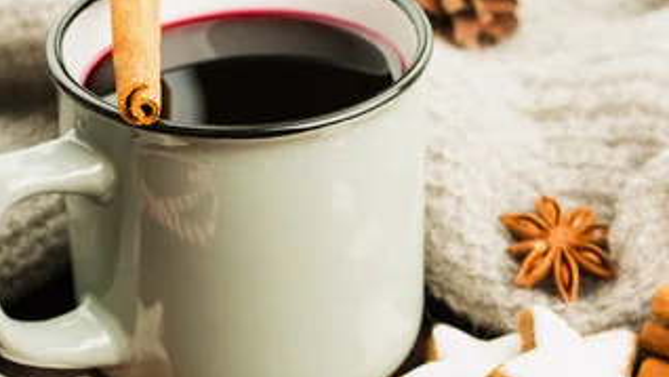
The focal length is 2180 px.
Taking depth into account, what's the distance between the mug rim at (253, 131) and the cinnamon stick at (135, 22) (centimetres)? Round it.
4
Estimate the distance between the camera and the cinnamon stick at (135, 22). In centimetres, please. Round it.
47
